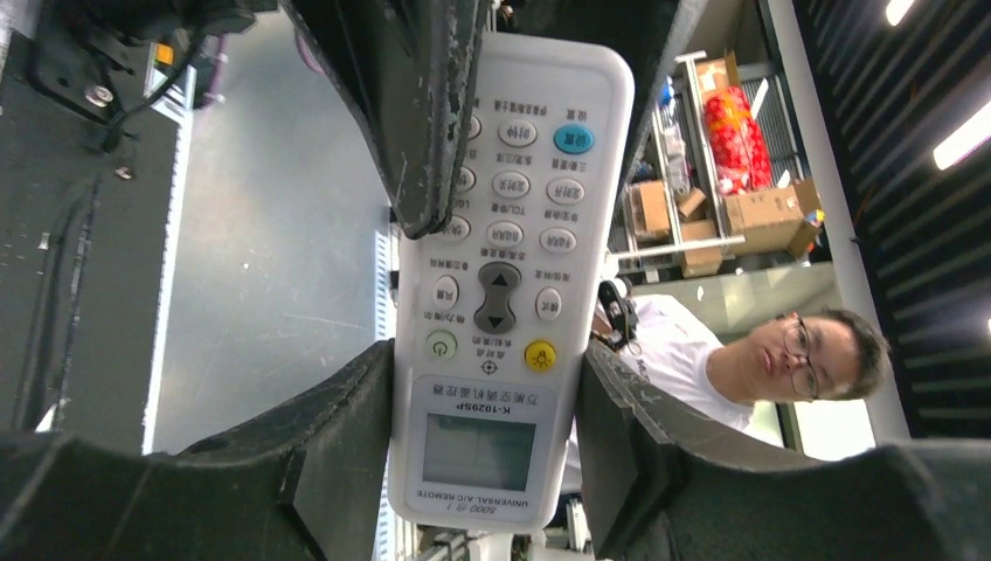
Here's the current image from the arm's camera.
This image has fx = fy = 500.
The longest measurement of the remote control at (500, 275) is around 4.9 inches.
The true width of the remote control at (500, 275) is 1.9 inches.
